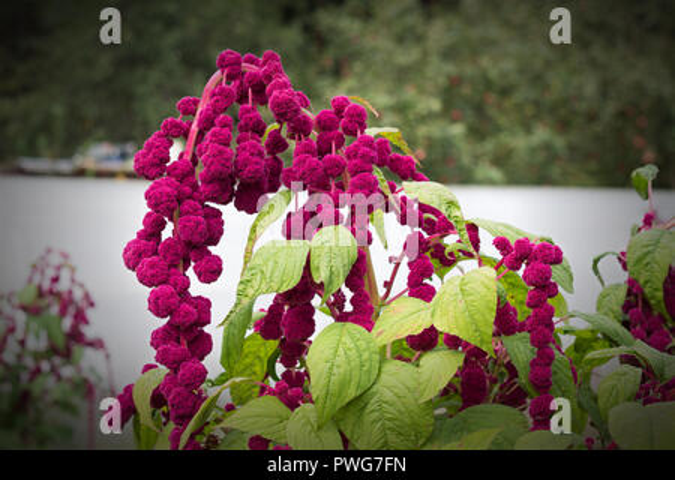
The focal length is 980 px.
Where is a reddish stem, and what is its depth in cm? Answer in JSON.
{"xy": [198, 111], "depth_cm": 89.8}
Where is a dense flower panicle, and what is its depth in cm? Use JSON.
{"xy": [246, 188], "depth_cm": 89.3}
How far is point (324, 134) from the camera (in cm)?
88.7
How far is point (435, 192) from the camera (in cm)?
87.0
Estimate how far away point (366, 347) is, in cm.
83.8
